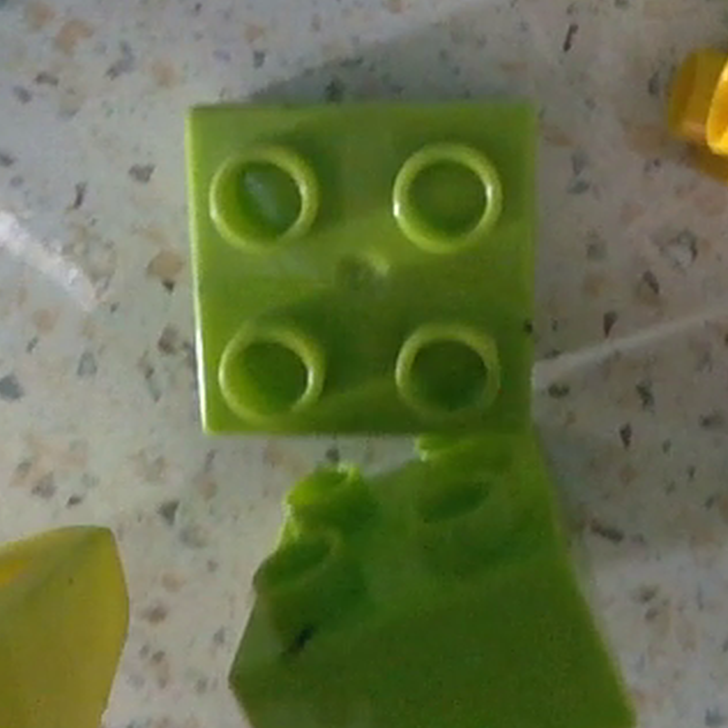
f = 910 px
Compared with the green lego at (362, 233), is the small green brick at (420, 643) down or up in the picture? Down.
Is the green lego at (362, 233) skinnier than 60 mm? Yes.
